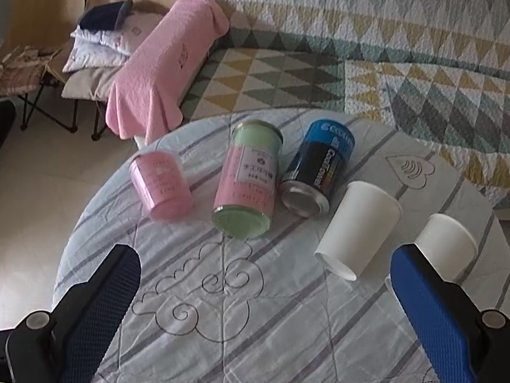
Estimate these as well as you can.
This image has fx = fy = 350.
Q1. To make the pink cup at pixel (160, 186)'s bounding box enclose the larger cup at pixel (358, 230) as well, do you extend it on the left or right side?
A1. Right.

Q2. If the photo were rotated 180 degrees, would the larger cup at pixel (358, 230) be to the right or left of the smaller cup at pixel (448, 244)?
A2. Right.

Q3. Assuming the lens faces north, is the smaller cup at pixel (448, 244) east or west of the green-and-pink canister at pixel (249, 185)?
A3. East.

Q4. Suppose this picture is shown in an ordinary, unmirrored preview. Does the green-and-pink canister at pixel (249, 185) appear on the left or right side of the pink cup at pixel (160, 186)?
A4. Right.

